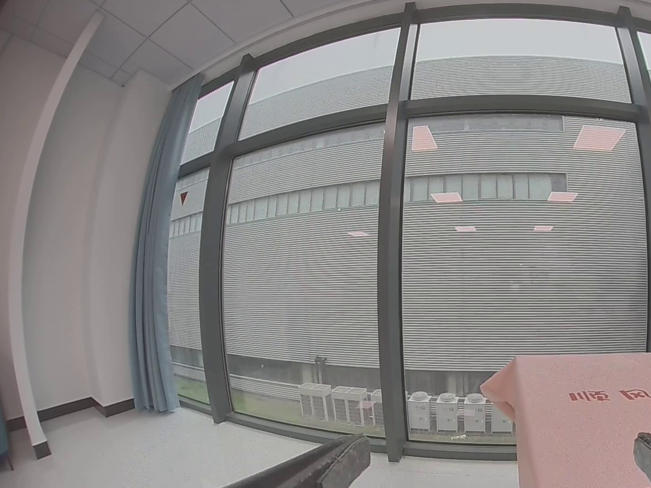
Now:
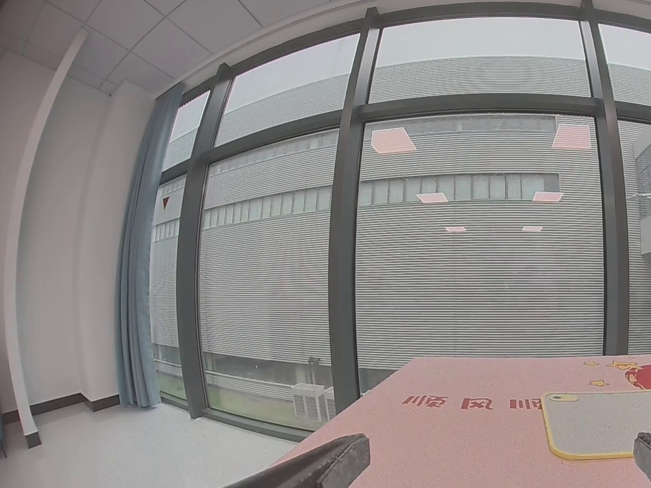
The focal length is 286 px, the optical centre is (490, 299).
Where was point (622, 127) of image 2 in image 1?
out of view
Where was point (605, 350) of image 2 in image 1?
[650, 346]
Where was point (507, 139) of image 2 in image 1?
[551, 141]
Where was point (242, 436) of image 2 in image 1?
[270, 445]
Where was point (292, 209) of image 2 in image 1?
[317, 205]
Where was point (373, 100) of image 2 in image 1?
[414, 97]
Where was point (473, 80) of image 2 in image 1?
[513, 81]
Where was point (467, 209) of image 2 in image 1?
[514, 209]
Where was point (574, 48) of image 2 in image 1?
[609, 53]
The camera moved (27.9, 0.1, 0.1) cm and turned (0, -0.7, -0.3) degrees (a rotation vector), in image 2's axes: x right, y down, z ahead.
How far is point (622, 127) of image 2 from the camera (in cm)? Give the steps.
Same point in image 1: out of view, so can't triangulate
Depth ≈ 145.6 cm
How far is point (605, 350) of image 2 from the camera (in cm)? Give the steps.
Same point in image 1: (650, 346)
Lens distortion: too large to triangulate
Depth ≈ 148.5 cm
